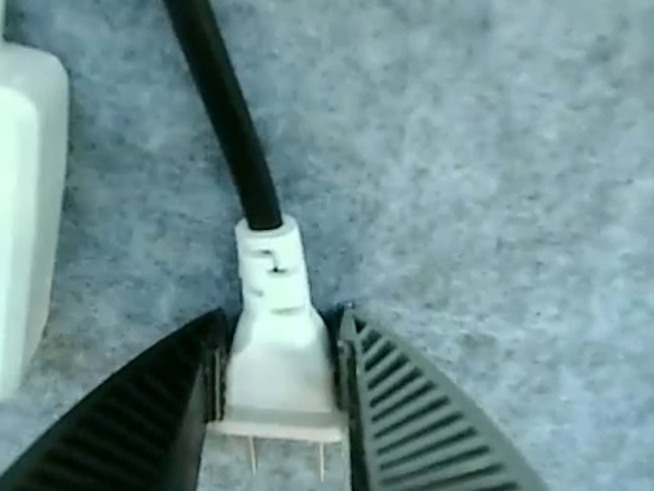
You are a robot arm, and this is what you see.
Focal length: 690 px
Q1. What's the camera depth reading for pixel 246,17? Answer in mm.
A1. 89 mm

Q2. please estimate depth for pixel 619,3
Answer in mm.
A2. 87 mm

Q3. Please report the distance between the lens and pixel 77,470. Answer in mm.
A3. 89 mm

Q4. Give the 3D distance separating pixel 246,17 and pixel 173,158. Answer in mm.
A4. 24 mm

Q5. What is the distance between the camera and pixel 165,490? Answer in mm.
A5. 90 mm

